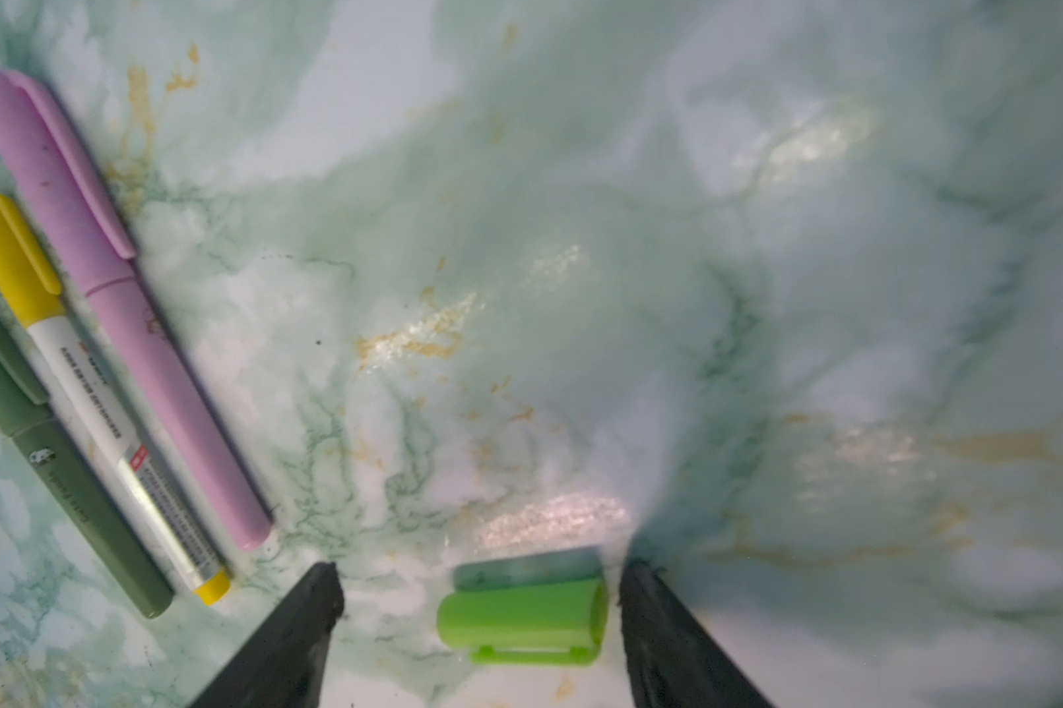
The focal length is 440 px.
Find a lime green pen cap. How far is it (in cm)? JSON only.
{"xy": [524, 625], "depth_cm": 9.7}
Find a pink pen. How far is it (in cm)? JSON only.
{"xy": [18, 111], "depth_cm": 10.9}
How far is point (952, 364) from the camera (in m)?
0.066
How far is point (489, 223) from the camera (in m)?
0.084
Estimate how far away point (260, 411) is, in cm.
12.3
